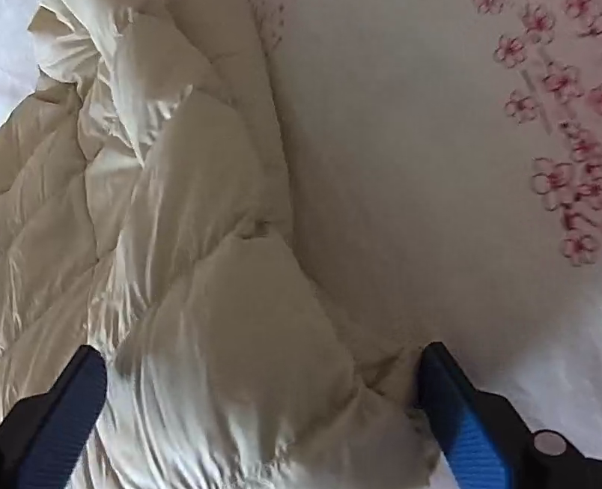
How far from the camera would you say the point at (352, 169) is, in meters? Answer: Somewhere near 0.16 m.
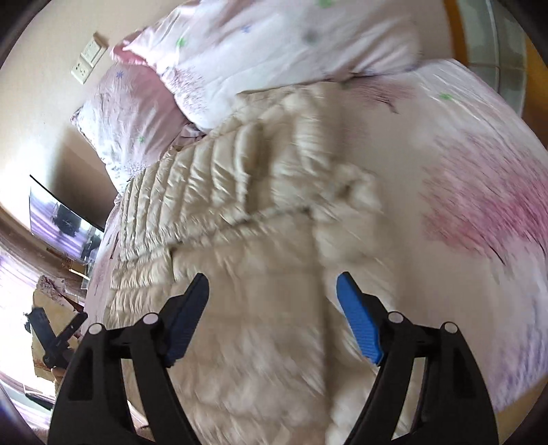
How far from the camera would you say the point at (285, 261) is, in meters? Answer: Somewhere near 0.19 m.
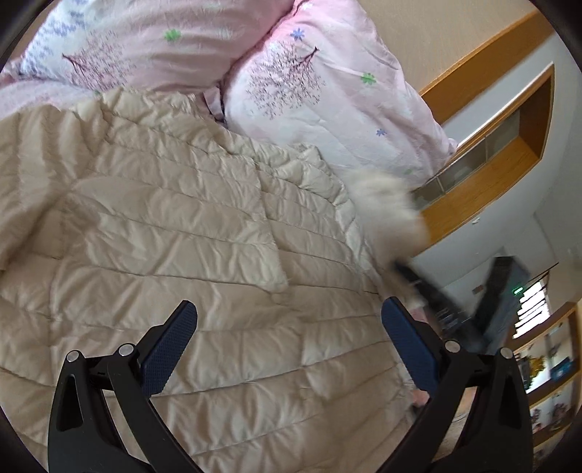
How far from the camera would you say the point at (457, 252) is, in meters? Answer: Somewhere near 1.89 m.
